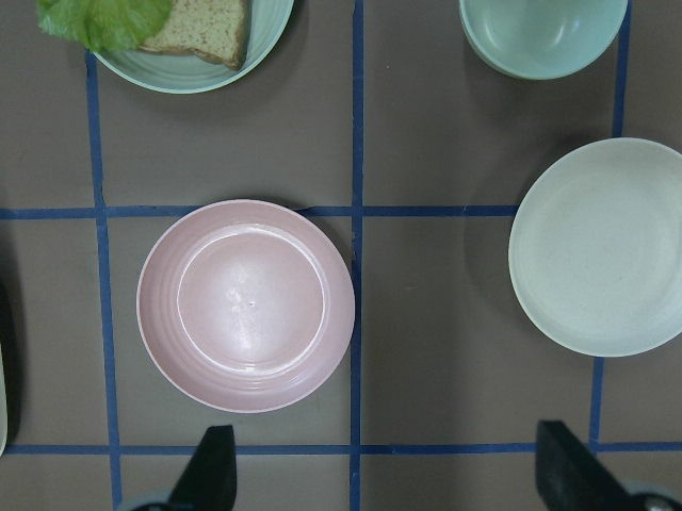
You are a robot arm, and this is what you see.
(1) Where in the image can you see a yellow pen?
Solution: I can't see the yellow pen here.
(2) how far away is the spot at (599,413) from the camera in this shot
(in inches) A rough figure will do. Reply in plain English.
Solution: It's roughly 20in from the lens.
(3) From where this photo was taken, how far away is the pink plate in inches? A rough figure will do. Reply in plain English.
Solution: 19in, roughly.
